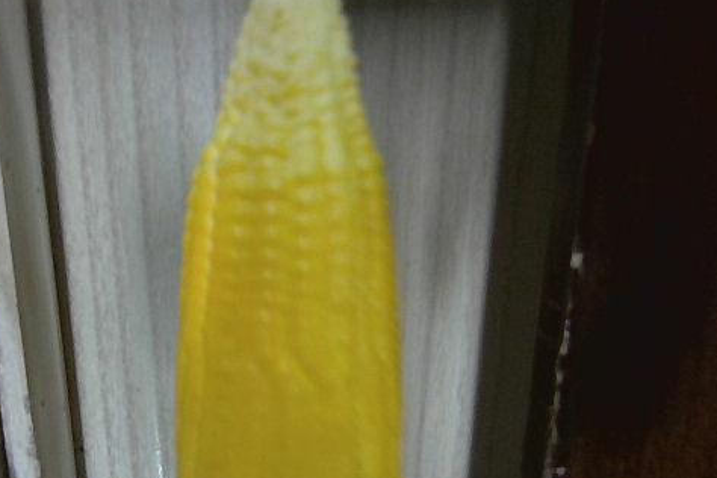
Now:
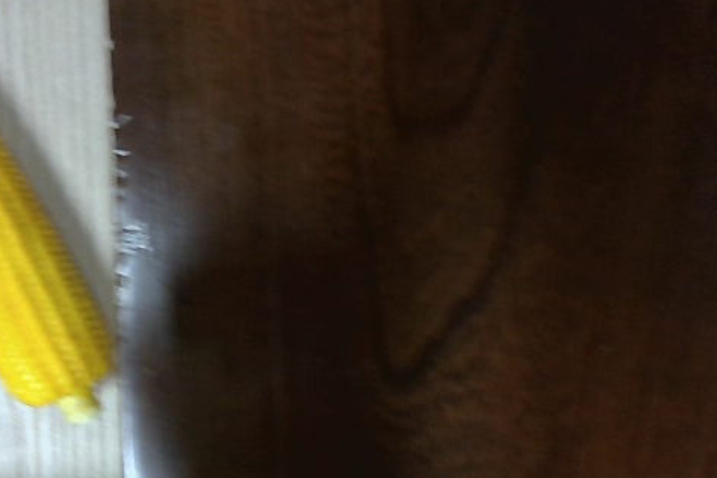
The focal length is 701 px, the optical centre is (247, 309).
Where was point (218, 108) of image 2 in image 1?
out of view
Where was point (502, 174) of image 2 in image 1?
out of view
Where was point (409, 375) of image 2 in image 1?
out of view
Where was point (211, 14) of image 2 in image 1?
out of view
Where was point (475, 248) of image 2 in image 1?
out of view
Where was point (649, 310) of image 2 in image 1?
out of view
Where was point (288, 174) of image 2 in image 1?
out of view
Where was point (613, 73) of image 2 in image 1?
out of view
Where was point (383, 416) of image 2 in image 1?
out of view
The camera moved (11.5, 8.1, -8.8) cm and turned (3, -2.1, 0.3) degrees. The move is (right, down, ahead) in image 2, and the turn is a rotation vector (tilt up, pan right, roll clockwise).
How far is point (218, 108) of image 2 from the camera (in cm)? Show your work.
Match in image 1: out of view, so can't triangulate
Estimated depth ≈ 22.8 cm
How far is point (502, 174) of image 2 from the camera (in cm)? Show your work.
Match in image 1: out of view, so can't triangulate
Estimated depth ≈ 23.7 cm
